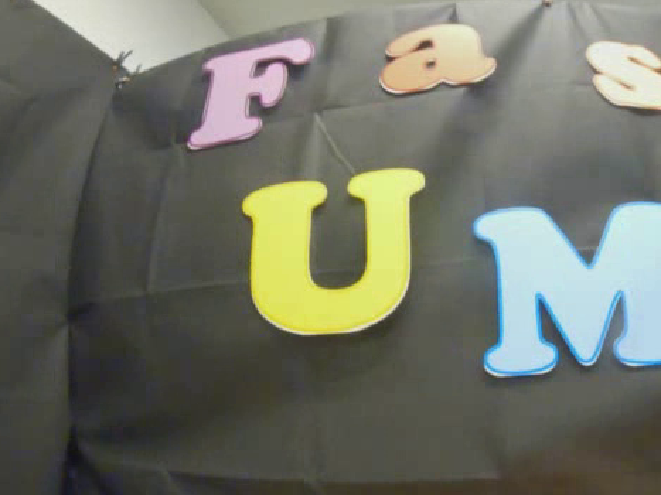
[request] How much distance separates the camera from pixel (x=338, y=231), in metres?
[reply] 0.887 m
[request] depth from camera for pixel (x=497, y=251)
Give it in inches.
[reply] 30.0 in
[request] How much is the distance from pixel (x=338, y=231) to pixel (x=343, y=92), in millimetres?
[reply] 401 mm
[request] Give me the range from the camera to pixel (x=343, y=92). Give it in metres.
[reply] 1.016 m
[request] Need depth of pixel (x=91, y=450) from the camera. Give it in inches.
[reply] 34.3 in
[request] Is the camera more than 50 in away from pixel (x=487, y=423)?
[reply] no
